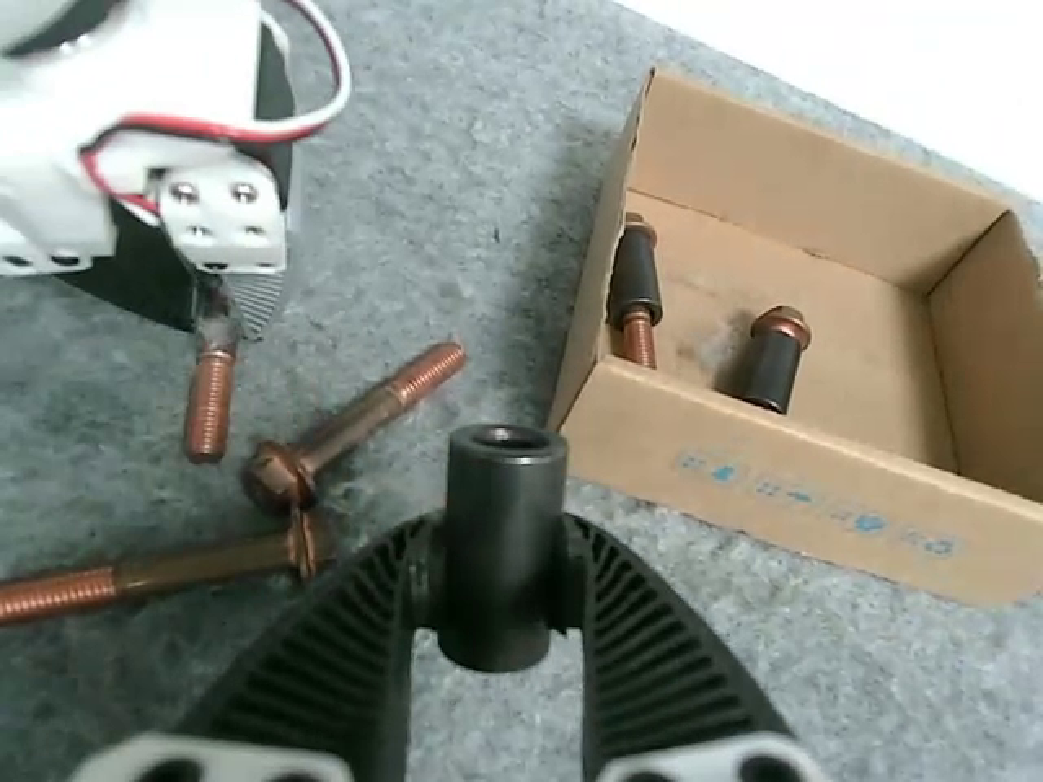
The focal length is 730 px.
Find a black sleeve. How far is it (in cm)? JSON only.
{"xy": [501, 522], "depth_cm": 11.1}
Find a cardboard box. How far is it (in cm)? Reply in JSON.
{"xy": [783, 473], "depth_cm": 19.3}
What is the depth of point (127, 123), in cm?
12.6
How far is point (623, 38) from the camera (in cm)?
37.9
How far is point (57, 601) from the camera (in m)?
0.156
